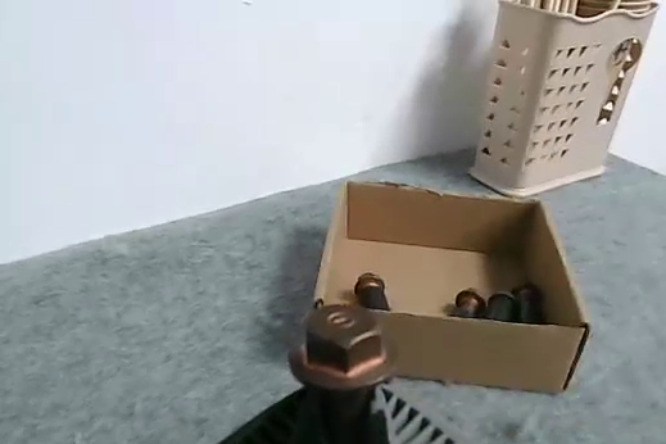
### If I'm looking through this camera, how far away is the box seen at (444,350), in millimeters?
329 mm

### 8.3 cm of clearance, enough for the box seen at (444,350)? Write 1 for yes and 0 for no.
0

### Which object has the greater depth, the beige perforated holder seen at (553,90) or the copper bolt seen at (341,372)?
the beige perforated holder

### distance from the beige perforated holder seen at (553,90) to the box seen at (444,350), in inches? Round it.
11 in

